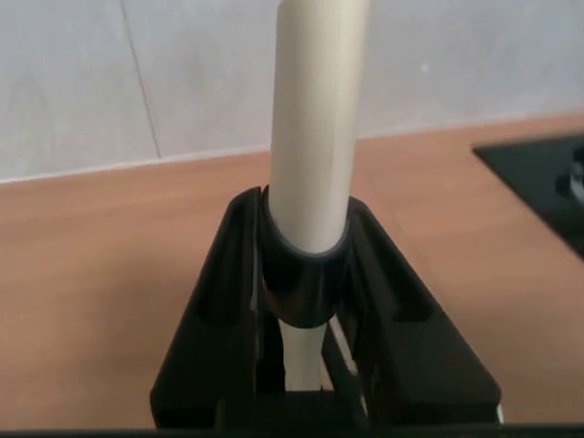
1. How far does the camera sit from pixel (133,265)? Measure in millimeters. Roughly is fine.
Approximately 478 mm
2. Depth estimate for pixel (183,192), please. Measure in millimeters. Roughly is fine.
Approximately 588 mm
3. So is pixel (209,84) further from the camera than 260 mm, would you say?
Yes
